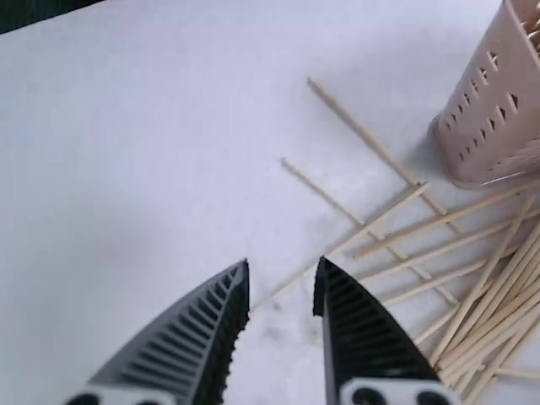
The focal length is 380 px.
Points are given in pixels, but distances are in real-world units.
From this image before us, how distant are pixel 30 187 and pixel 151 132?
0.137 metres

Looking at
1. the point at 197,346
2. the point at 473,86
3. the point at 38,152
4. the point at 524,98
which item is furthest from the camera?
the point at 38,152

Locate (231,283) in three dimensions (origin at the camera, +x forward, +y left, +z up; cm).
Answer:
(11.6, 1.2, -2.5)

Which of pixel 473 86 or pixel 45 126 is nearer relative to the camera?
pixel 473 86

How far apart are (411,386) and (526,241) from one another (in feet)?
0.901

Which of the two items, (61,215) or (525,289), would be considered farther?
(61,215)

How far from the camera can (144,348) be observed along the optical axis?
0.294ft

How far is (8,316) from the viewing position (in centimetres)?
36.4

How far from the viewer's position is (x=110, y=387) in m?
0.077

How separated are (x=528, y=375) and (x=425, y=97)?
0.232 metres

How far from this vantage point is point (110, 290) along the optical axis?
0.350 m

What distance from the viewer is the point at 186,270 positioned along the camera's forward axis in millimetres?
341

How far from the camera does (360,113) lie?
0.341 metres

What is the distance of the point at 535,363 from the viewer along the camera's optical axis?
0.280 metres

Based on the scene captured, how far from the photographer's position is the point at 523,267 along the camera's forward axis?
292mm

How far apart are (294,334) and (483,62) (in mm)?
234

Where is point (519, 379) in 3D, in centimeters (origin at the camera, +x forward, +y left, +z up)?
(27.9, -18.3, -13.0)

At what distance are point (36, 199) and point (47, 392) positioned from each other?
0.182m

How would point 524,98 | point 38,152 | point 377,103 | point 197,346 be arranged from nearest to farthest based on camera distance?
point 197,346 → point 524,98 → point 377,103 → point 38,152

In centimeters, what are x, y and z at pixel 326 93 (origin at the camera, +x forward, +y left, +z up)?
(35.1, -5.1, 10.0)

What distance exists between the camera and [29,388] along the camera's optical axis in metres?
0.346

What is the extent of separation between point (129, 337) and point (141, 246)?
0.262 feet

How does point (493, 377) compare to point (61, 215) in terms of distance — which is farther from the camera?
point (61, 215)
